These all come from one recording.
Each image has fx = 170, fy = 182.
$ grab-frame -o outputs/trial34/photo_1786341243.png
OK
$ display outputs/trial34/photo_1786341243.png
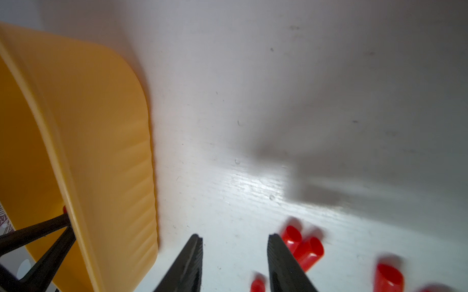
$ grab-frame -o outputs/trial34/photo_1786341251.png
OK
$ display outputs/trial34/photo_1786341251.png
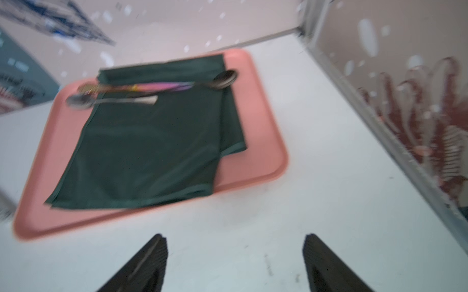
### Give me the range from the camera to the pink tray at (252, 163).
Roughly 253 mm.

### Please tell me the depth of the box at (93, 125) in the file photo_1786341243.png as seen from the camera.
Roughly 90 mm.

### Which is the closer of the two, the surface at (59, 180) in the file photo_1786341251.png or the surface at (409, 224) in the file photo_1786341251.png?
The surface at (409, 224) in the file photo_1786341251.png.

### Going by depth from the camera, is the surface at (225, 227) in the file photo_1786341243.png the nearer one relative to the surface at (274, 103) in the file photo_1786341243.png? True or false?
False.

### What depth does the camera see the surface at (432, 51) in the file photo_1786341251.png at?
Roughly 259 mm.

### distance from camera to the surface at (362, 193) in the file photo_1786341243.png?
Roughly 92 mm.

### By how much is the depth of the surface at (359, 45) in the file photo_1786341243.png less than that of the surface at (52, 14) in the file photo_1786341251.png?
218 mm.

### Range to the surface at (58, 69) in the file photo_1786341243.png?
Roughly 77 mm.

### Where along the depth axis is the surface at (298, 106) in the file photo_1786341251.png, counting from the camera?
Roughly 307 mm.

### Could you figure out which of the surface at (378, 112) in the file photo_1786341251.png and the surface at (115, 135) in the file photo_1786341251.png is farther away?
The surface at (378, 112) in the file photo_1786341251.png.

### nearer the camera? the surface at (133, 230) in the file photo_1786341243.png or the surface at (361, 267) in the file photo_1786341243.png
The surface at (361, 267) in the file photo_1786341243.png.

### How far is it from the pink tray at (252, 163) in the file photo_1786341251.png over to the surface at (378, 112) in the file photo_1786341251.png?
Roughly 298 mm.

